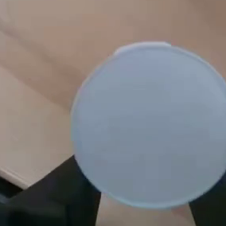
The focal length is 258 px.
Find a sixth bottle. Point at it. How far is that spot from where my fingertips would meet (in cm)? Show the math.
Where the fingertips would meet: at (143, 148), depth: about 10.9 cm
Sixth bottle: at (154, 124), depth: about 6.4 cm
Forward = object depth - fingertip depth = 6.4 - 10.9 = -4.5 cm
Right of the fingertips: about -0.2 cm
Down from the fingertips: about -1.4 cm
Straight-line distance = sqrt(forward^2 + right^2 + down^2) = sqrt((-4.5)^2 + (-0.2)^2 + (-1.4)^2) = 4.7 cm
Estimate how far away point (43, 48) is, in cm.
16.5
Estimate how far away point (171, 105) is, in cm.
6.3
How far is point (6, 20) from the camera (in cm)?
16.0
